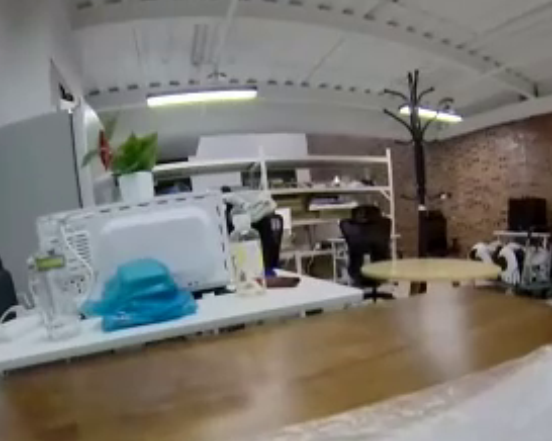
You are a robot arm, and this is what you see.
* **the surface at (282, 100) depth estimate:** 401 centimeters
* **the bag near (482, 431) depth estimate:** 18 centimeters
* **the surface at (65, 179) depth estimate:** 102 centimeters
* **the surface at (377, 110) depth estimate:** 458 centimeters
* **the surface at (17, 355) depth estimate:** 40 centimeters
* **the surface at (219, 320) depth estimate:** 51 centimeters
